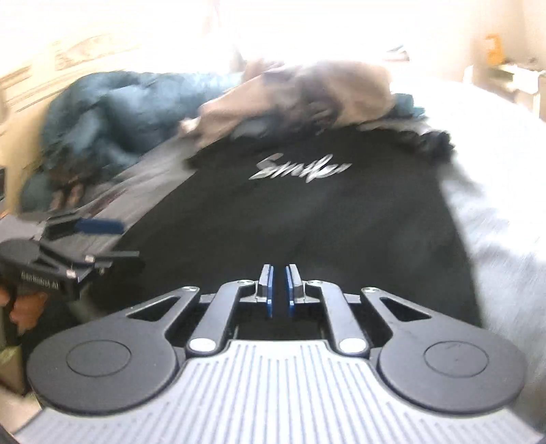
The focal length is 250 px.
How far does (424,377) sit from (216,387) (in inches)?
1.73

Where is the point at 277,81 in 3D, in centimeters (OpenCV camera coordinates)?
(-0.1, -34.6, 59.8)

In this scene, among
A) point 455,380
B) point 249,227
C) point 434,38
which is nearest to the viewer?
point 455,380

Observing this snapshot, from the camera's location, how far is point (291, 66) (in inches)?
23.64

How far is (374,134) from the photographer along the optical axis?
0.46m

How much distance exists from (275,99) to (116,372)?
0.66m

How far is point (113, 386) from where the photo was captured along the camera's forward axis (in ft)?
0.11

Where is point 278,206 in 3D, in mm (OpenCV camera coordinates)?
(2, -10, 299)

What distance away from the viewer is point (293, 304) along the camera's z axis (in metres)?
0.09

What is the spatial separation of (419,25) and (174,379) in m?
2.59

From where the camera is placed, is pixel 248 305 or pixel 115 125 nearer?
pixel 248 305

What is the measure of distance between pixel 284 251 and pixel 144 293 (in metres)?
0.15

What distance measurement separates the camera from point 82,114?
0.72m

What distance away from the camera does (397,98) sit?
615 millimetres

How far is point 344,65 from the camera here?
1.783 feet

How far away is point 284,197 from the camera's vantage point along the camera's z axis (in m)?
0.32

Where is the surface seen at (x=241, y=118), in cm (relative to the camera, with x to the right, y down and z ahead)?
(-9.5, -24.9, 62.3)

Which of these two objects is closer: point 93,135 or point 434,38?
point 93,135

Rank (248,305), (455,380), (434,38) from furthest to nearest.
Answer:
1. (434,38)
2. (248,305)
3. (455,380)

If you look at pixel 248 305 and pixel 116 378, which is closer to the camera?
pixel 116 378

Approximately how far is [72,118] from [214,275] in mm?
980

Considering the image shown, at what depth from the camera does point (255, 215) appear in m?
0.29

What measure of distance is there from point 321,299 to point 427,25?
254.9 cm
